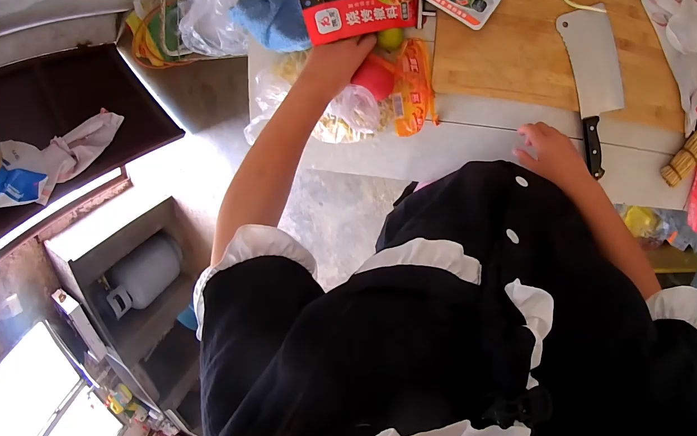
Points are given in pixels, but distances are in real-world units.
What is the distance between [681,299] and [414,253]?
277 millimetres

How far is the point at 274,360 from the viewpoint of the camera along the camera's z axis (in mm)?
207

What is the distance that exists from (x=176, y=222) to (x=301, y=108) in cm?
206.4

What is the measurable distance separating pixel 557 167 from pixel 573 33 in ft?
0.72

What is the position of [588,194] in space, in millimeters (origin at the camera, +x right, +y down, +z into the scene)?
(290, -22, 344)

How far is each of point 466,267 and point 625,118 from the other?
0.45 m

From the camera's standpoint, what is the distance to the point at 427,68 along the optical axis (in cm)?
48.2

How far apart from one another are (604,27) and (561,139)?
0.682 feet

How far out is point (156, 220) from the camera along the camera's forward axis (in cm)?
198.5

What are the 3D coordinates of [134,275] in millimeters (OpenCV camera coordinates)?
(-1380, 397, 1858)

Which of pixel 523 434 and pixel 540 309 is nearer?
pixel 523 434

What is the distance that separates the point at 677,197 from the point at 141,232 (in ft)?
7.99

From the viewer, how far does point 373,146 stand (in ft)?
1.92

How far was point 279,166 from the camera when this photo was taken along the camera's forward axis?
1.292 feet

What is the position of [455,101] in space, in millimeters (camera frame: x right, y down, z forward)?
(165, -184, 501)

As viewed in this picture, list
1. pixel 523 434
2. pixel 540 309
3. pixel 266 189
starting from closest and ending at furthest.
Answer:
pixel 523 434, pixel 540 309, pixel 266 189

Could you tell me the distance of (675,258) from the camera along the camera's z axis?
94.9 centimetres

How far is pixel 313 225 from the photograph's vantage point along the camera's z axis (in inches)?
69.28

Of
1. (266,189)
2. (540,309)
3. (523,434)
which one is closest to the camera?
(523,434)

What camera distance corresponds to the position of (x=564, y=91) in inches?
16.94

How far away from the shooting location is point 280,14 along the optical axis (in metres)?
0.46
